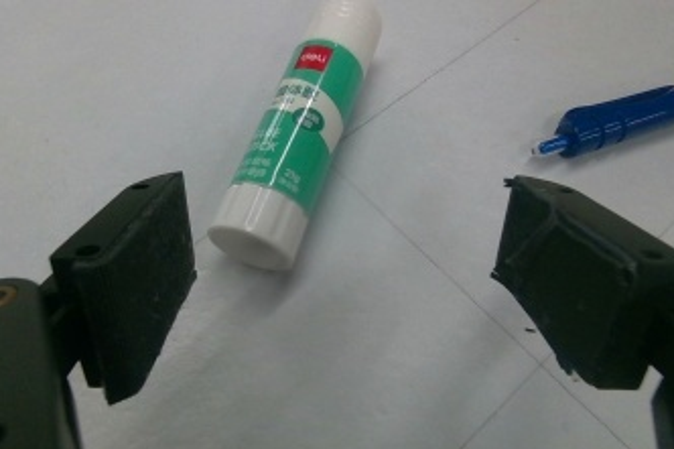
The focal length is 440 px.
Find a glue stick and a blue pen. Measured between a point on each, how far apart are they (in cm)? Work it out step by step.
Glue stick: pixel (297, 131), depth ≈ 12.6 cm
Blue pen: pixel (638, 108), depth ≈ 14.3 cm
Offset across the image ≈ 11.1 cm
Depth offset = 14.3 - 12.6 = 1.7 cm
Total distance = sqrt(offset across the image^2 + depth offset^2) = sqrt(11.1^2 + 1.7^2) = 11.2 cm
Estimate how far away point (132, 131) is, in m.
0.158
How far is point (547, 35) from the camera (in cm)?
17.2
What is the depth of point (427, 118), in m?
0.156
